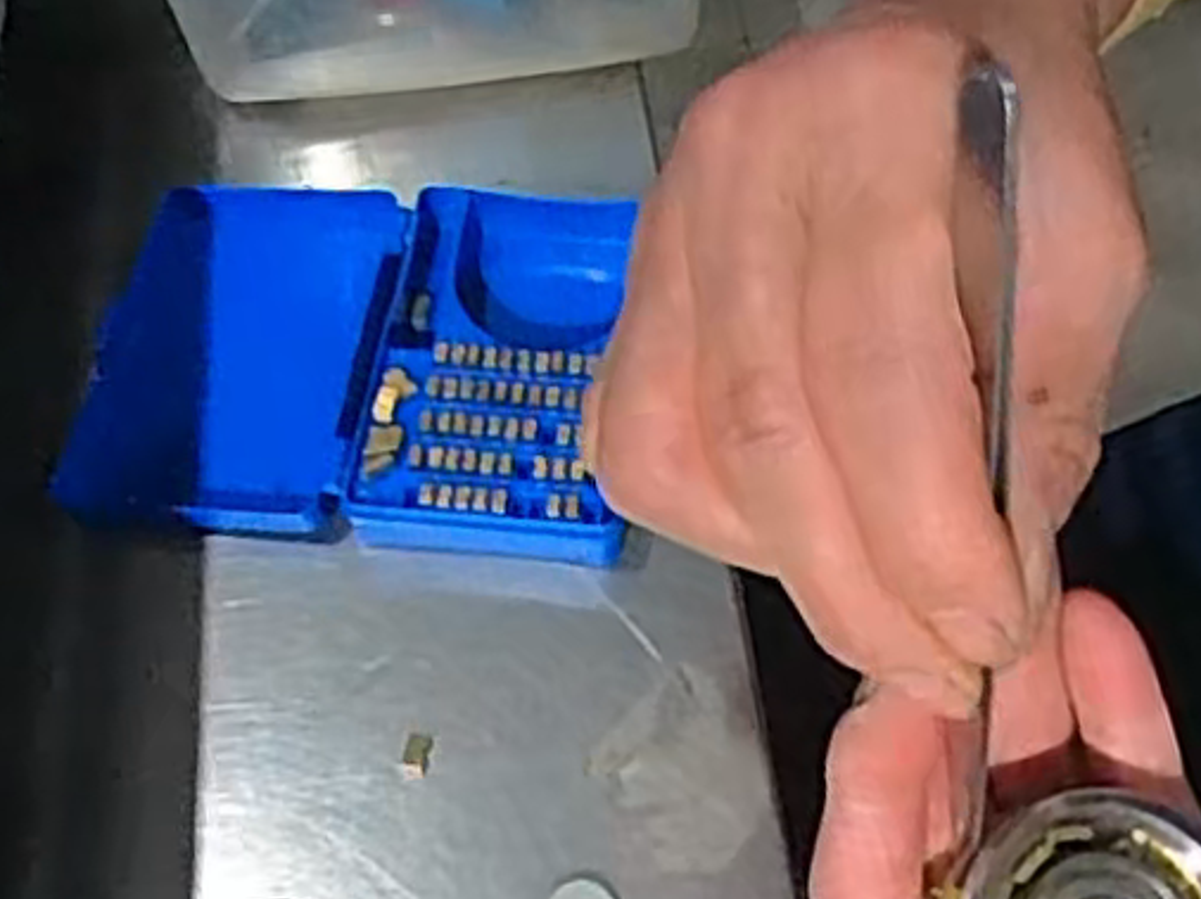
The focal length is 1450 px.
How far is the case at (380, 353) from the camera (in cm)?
38.6
